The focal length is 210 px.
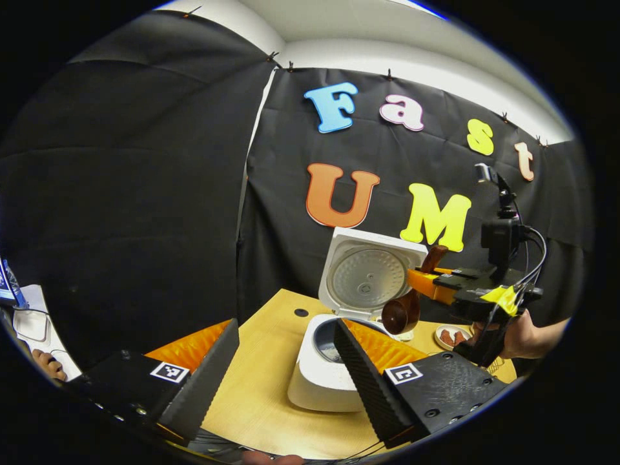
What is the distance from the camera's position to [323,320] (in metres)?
0.44

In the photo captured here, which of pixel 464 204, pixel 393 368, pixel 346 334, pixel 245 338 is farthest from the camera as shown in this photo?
pixel 464 204

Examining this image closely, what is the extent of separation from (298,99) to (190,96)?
0.53m

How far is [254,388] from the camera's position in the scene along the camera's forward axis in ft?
0.98

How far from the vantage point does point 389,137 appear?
0.78 meters

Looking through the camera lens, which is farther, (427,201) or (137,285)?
(427,201)

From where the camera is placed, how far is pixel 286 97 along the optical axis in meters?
0.80

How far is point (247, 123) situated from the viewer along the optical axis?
743 mm

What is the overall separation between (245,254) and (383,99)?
108.7 centimetres

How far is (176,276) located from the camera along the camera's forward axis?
0.65 meters

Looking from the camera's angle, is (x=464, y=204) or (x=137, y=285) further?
(x=464, y=204)

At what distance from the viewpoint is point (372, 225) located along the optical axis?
0.83 m

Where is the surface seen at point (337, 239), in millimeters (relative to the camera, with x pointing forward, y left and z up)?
(414, -56, -17)

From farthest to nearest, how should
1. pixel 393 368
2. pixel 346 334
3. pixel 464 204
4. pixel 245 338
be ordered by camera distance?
pixel 464 204
pixel 245 338
pixel 346 334
pixel 393 368

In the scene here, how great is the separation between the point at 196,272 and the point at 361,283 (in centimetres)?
64.0

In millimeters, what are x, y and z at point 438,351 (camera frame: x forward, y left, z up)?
(483, -450, -453)

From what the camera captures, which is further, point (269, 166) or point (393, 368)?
point (269, 166)

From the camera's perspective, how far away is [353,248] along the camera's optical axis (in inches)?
16.56

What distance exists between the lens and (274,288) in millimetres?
926

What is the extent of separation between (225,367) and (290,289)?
83.9cm

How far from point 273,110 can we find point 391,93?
0.59 meters

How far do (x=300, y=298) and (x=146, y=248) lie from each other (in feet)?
2.03

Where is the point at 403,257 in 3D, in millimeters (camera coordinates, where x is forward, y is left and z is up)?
(406, -202, -59)
